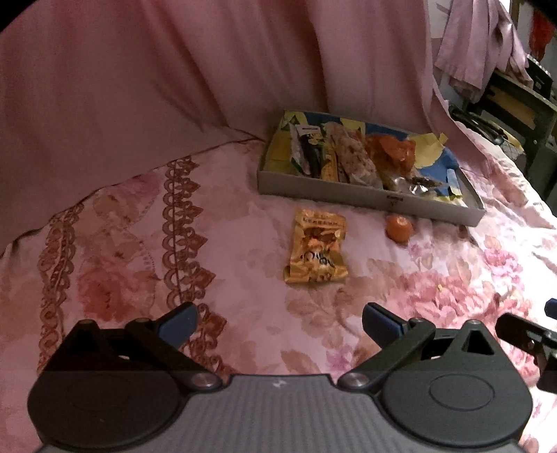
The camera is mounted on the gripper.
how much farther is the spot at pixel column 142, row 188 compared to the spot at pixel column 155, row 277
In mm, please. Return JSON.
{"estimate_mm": 78}

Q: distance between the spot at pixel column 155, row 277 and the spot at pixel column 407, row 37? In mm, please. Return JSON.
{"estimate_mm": 602}

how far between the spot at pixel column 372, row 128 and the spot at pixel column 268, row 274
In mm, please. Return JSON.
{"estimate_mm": 404}

